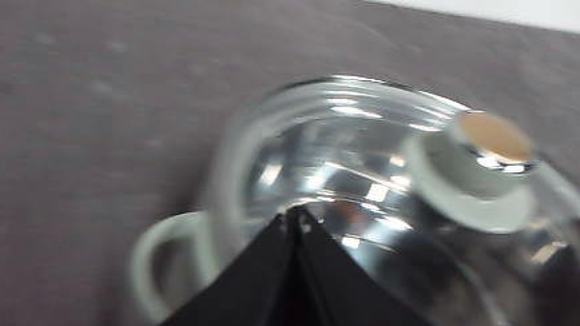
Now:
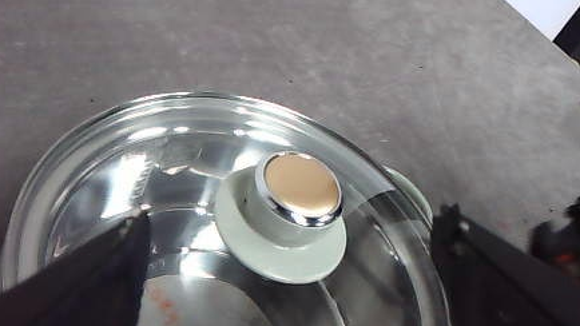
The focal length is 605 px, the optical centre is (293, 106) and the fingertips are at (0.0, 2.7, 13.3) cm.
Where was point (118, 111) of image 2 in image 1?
[318, 82]
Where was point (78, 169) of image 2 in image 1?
[283, 119]
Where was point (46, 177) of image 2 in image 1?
[253, 120]
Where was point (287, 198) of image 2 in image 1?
[480, 144]
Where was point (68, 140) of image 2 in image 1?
[275, 94]
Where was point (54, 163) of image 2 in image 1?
[261, 111]
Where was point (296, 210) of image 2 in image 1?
[488, 155]
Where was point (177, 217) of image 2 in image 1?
[346, 207]
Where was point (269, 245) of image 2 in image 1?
[458, 193]
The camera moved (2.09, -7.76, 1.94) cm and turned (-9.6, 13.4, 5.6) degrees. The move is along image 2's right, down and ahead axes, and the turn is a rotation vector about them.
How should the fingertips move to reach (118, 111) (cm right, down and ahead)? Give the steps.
In image 1: (318, 82)
Lens distortion: small
Without the rotation = (318, 82) rotated by (9.6, -13.4, -5.6) degrees = (166, -18)
Disparity in y = -18 − 111 = -129 px
Pixels from centre = -18 − 106 = -124 px
Depth = (focal length × move down − pixels from centre × move ahead) ÷ disparity = (605 × (-7.76) − (-124) × 1.94) ÷ (-129) = (-4694.8 − (-240.56)) ÷ (-129) = -4454.24 ÷ (-129) = 34.5 cm
Right of the camera = (x − centre x) × depth ÷ focal length = (118 − 293) × 34.5 ÷ 605 = -10.0 cm
Down from the camera = (y − centre y) × depth ÷ focal length = (111 − 106) × 34.5 ÷ 605 = 0.3 cm
From the fingertips = (right, down, depth) − fingertips = (-10.0, 0.3, 34.5) − (0.0, 2.7, 13.3) = (-10.0, -2.4, 21.2) cm
If I closed now, would that point be between the fingertips? no
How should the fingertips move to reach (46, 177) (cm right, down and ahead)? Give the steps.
In image 1: (253, 120)
Lens distortion: small
Without the rotation = (253, 120) rotated by (9.6, -13.4, -5.6) degrees = (101, 27)
Disparity in y = 27 − 177 = -150 px
Pixels from centre = 27 − 106 = -79 px
Depth = (focal length × move down − pixels from centre × move ahead) ÷ disparity = (605 × (-7.76) − (-79) × 1.94) ÷ (-150) = (-4694.8 − (-153.26)) ÷ (-150) = -4541.54 ÷ (-150) = 30.3 cm
Right of the camera = (x − centre x) × depth ÷ focal length = (46 − 293) × 30.3 ÷ 605 = -12.4 cm
Down from the camera = (y − centre y) × depth ÷ focal length = (177 − 106) × 30.3 ÷ 605 = 3.6 cm
From the fingertips = (right, down, depth) − fingertips = (-12.4, 3.6, 30.3) − (0.0, 2.7, 13.3) = (-12.4, 0.9, 17.0) cm
If I closed now, would that point be between the fingertips? no
